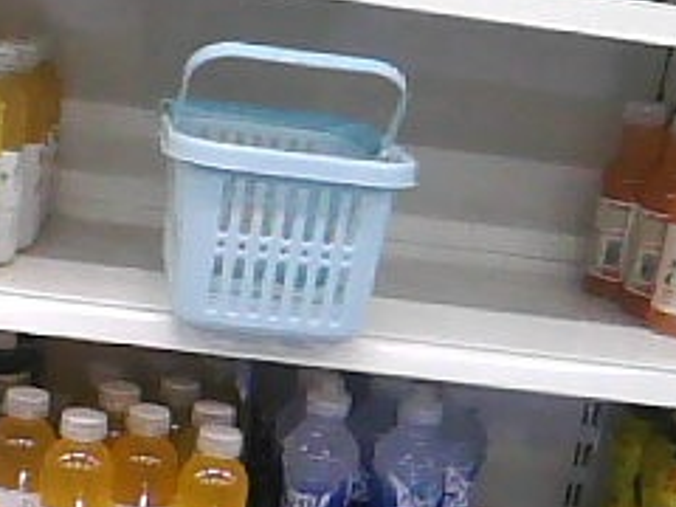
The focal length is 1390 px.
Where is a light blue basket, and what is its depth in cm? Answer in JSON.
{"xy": [280, 192], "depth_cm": 104.4}
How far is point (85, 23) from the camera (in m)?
1.397
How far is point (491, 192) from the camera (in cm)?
146.9
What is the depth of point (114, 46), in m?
1.405
